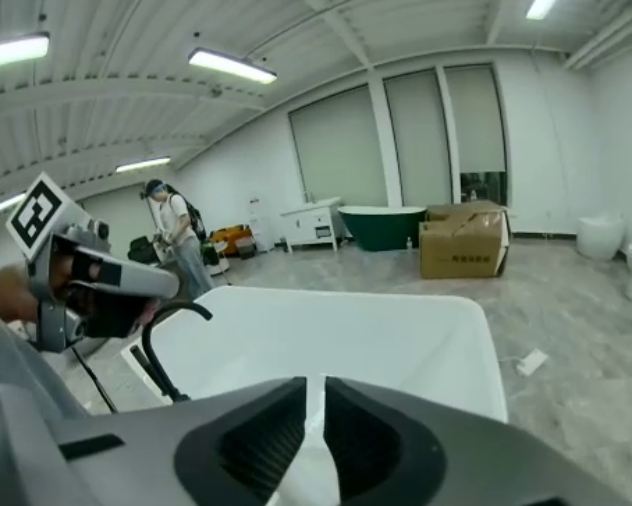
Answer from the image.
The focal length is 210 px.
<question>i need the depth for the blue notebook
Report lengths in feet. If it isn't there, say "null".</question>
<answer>null</answer>
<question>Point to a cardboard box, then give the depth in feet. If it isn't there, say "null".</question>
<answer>(x=462, y=247), 5.8ft</answer>
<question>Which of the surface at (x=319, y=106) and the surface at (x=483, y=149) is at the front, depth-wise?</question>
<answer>surface at (x=483, y=149)</answer>
